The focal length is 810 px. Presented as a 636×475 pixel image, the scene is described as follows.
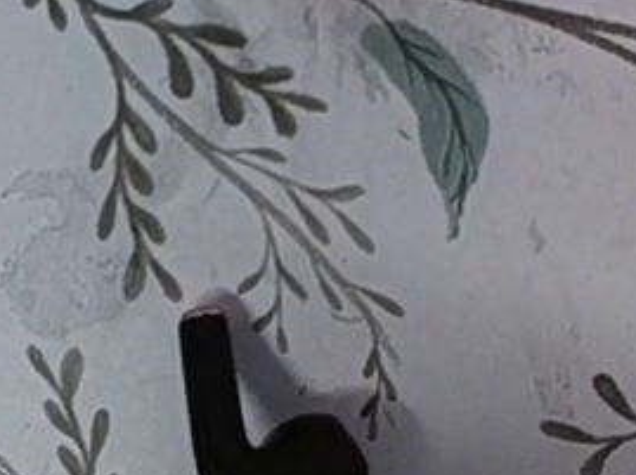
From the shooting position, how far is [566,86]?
9.3 centimetres

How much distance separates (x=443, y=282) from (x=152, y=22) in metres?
0.05

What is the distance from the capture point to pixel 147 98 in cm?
10.0

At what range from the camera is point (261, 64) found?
0.321 ft

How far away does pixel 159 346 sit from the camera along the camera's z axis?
10.3 cm

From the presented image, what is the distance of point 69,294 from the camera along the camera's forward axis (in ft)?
0.34

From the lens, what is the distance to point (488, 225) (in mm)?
96

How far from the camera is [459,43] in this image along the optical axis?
9.4 cm

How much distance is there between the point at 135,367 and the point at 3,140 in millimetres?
36

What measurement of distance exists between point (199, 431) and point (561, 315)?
0.05 m

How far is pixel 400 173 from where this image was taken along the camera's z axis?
0.10m

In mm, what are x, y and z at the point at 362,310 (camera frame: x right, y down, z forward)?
(5, 9, 99)

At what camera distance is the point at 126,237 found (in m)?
0.10

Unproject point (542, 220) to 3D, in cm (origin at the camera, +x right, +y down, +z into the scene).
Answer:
(2.7, -0.2, 9.5)

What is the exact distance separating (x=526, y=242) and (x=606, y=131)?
17mm

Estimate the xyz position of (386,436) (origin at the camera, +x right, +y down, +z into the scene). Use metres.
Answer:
(0.009, 0.025, 0.100)

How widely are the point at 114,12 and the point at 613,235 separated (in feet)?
0.23

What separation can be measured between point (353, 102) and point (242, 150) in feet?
0.05
